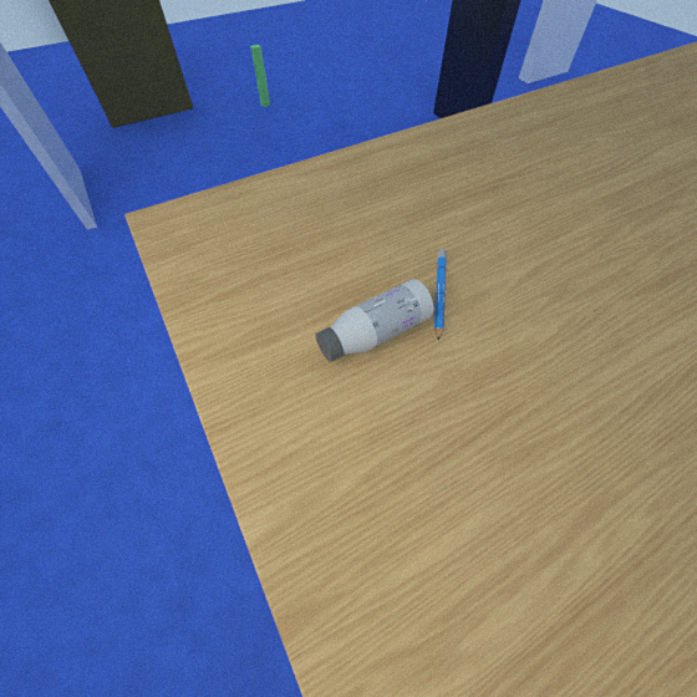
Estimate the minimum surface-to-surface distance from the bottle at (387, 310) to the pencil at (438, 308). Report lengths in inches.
~0.3 inches
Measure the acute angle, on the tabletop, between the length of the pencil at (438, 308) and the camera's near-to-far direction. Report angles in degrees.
~10 degrees
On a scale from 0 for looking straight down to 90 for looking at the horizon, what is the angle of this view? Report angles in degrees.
~34 degrees
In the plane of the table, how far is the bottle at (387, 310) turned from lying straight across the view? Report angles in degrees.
~32 degrees
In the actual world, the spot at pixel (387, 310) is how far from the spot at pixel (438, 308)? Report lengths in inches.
~2.9 inches
